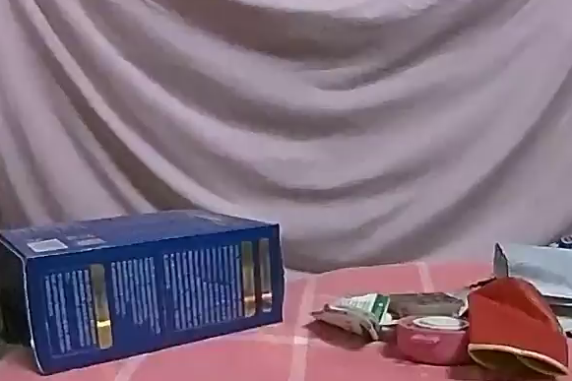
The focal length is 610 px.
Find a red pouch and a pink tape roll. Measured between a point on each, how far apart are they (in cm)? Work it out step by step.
Red pouch: pixel (517, 330), depth ≈ 34.5 cm
Pink tape roll: pixel (431, 337), depth ≈ 35.5 cm
Difference in the image plane ≈ 5.0 cm
Depth difference = 35.5 − 34.5 = 1.0 cm
Straight-line distance = √(difference in the image plane² + depth difference²) = √(5.0² + 1.0²) = 5.1 cm
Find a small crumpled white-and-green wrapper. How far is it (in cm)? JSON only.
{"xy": [352, 312], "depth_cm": 40.6}
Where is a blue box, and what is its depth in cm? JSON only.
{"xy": [141, 300], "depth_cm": 35.8}
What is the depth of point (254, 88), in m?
1.19
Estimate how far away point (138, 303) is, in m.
0.36
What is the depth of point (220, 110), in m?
1.20
